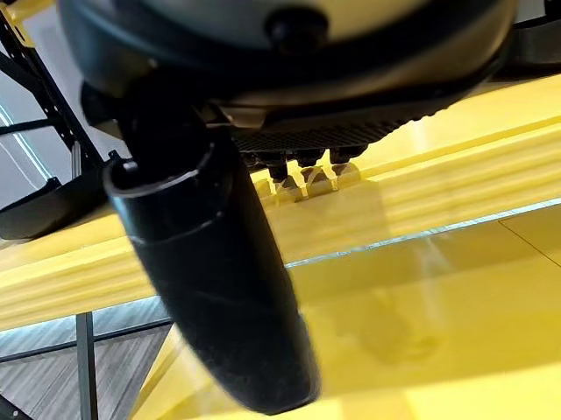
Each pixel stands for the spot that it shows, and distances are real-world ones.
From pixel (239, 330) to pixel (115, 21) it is 6 cm.
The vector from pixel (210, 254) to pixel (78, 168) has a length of 72 cm.
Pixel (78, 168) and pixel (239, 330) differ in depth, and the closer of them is pixel (239, 330).
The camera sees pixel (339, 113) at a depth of 6 cm.
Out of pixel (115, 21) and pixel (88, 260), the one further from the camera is pixel (88, 260).
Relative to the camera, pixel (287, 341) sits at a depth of 7 cm.
